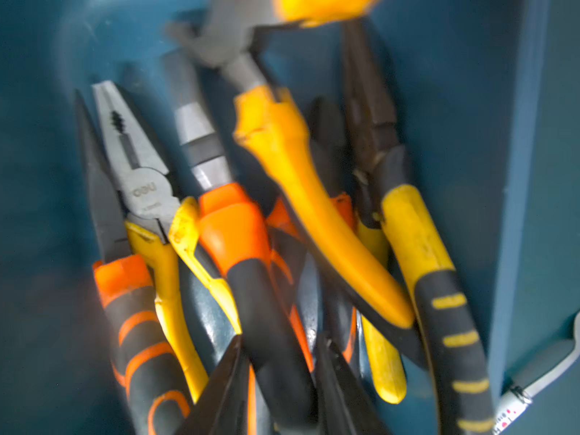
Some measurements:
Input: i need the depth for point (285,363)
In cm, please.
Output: About 7.9 cm
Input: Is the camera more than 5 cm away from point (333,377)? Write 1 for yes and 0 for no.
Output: 1
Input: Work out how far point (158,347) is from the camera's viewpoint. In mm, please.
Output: About 89 mm
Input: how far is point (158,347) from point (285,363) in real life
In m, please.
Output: About 0.049 m
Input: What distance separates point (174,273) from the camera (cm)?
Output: About 11.3 cm
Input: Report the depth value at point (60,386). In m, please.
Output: About 0.091 m
